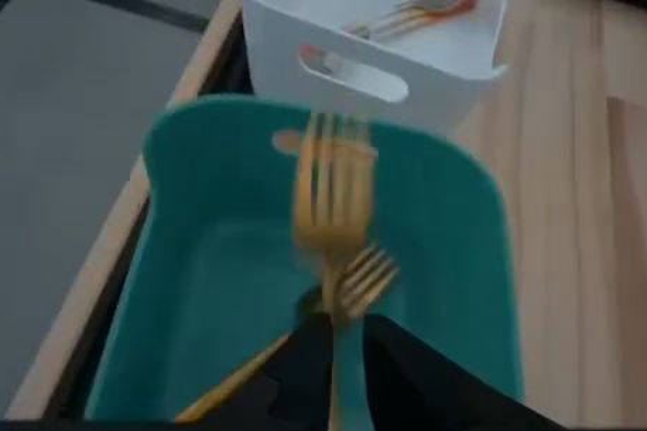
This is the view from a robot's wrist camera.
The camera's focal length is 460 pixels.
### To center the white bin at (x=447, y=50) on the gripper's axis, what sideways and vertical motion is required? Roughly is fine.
0.08 m to the right, then 0.08 m up

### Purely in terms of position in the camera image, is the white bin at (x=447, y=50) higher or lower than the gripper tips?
Higher

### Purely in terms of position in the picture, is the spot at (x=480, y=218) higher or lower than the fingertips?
Higher

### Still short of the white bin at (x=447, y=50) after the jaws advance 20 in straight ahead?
Nope

